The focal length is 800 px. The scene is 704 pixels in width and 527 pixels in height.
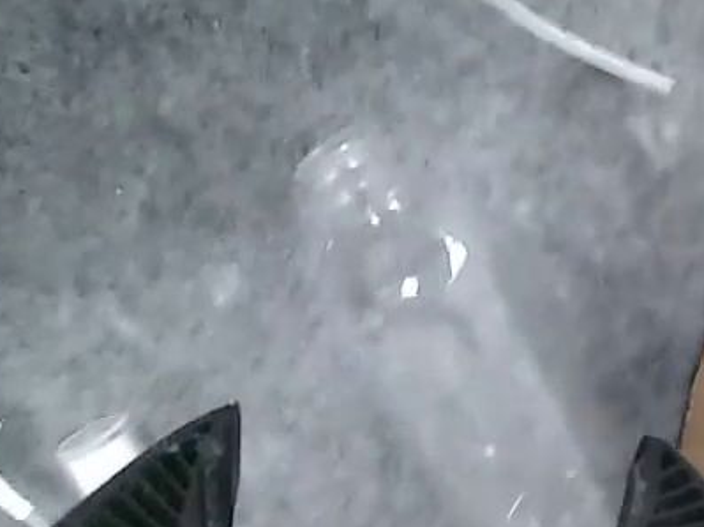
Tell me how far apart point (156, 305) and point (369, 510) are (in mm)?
80

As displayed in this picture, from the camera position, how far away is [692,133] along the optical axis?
194 mm

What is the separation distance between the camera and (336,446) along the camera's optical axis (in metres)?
0.20

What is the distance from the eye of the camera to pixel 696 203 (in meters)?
0.20

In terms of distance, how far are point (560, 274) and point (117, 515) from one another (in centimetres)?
13.1

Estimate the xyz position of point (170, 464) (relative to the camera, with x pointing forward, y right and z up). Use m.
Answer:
(0.116, -0.027, -0.030)

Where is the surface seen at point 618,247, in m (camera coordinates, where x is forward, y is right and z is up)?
(0.201, 0.065, 0.004)

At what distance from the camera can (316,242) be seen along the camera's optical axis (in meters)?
0.19

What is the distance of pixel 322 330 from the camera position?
19.5cm

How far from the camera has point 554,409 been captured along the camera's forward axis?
0.21 m

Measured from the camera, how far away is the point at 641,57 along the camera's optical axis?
0.615 ft

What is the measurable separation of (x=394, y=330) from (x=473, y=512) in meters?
0.06

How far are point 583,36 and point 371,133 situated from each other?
5.1 cm

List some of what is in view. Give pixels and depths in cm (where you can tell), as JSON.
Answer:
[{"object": "white tube", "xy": [524, 9], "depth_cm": 18.0}, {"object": "bare clear bottle", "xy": [454, 344]}]

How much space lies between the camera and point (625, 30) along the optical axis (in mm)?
185
